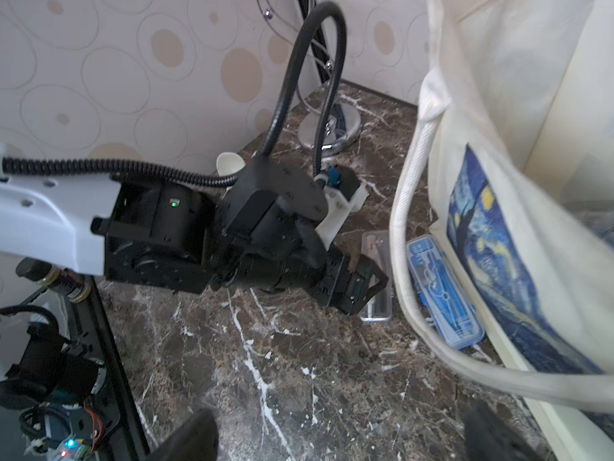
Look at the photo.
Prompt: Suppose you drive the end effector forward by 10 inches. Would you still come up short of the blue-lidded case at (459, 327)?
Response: nope

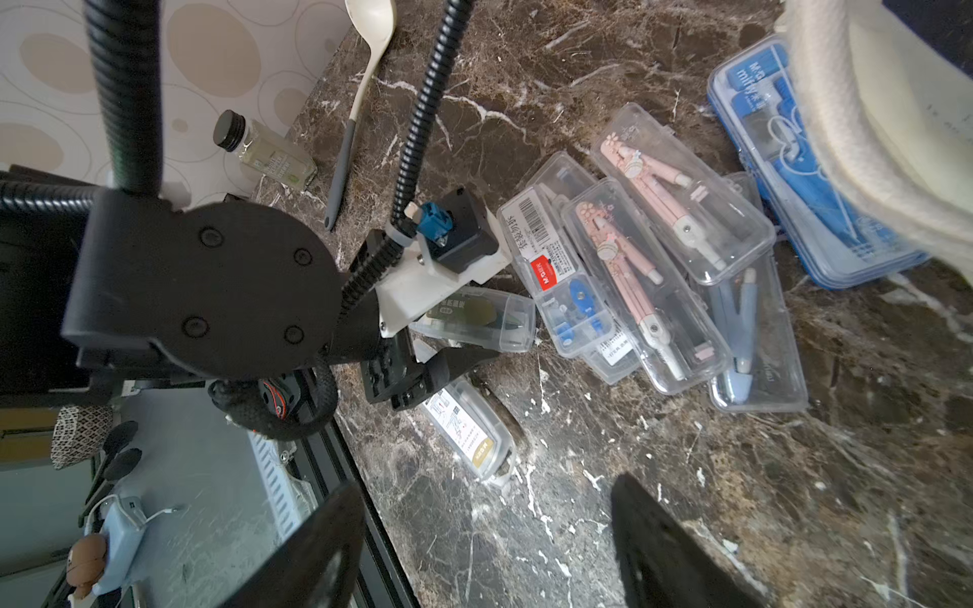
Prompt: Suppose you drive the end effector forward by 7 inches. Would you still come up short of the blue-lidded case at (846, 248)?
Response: nope

